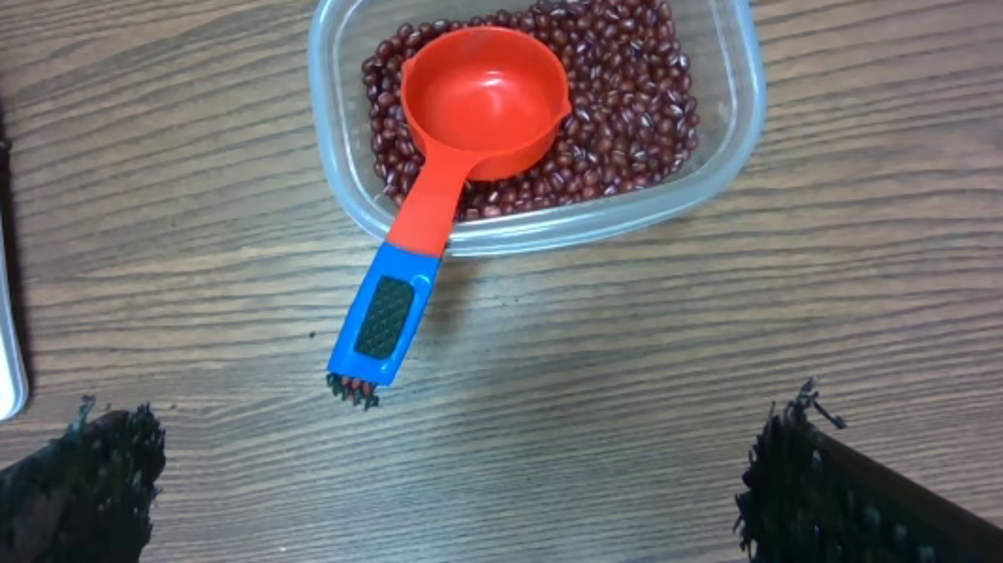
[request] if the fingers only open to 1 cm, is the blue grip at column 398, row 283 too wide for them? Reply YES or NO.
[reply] YES
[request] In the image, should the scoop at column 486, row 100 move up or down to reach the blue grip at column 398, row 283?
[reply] Down
